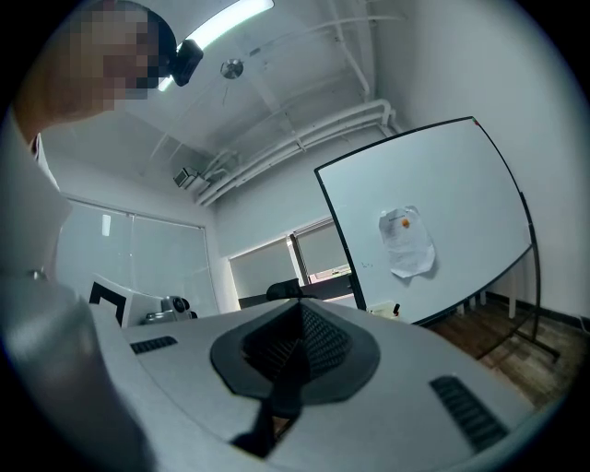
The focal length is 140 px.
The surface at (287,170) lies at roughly 7 ft from the camera.
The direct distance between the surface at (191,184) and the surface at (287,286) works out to 8 ft.
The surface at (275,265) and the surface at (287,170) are 5 ft apart.
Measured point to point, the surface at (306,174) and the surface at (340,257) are 4 ft apart.
